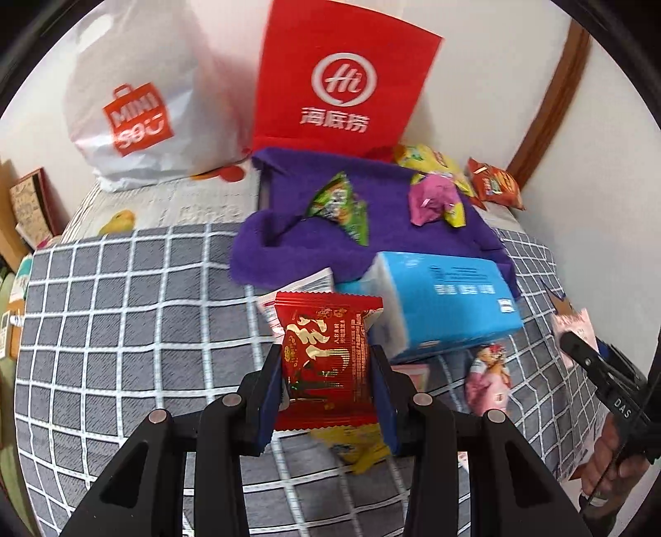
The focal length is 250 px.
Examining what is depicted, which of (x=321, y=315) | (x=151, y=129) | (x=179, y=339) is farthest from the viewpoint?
(x=151, y=129)

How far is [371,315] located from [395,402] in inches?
2.13

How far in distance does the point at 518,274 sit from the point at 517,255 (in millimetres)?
60

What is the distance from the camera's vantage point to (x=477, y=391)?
18.4cm

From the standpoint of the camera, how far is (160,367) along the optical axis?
164 millimetres

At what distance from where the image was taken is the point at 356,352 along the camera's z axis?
0.352 feet

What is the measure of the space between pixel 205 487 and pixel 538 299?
47.8 cm

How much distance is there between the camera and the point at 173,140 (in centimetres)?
23.8

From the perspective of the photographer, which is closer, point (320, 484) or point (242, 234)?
point (320, 484)

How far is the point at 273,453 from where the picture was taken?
0.493 ft

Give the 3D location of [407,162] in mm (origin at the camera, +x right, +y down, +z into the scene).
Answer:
(142, -218, 389)

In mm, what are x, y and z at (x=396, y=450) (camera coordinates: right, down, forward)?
(21, 48, 62)

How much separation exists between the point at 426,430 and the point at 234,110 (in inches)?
15.91

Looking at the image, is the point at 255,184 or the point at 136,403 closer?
the point at 136,403

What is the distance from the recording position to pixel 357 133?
1.073ft

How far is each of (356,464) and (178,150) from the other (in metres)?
0.39

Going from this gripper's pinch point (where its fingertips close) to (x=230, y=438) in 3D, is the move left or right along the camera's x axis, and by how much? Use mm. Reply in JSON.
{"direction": "left", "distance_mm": 27}

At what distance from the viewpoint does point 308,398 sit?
101 mm

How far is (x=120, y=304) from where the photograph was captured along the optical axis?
0.18 meters

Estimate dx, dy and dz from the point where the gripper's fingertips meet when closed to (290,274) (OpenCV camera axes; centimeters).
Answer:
(-3.0, -4.5, 8.4)

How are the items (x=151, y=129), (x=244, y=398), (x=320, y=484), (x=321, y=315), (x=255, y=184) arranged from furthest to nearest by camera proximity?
(x=255, y=184), (x=151, y=129), (x=320, y=484), (x=321, y=315), (x=244, y=398)

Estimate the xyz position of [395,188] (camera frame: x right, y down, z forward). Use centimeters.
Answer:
(11.1, -15.7, 37.4)

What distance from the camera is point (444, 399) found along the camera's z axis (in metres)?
0.20

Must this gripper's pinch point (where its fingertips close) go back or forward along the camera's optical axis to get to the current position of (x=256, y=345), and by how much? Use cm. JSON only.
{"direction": "forward", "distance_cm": 6.7}

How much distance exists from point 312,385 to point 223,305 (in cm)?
13.9

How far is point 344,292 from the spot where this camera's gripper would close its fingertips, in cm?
11.9

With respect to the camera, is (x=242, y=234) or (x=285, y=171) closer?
(x=242, y=234)
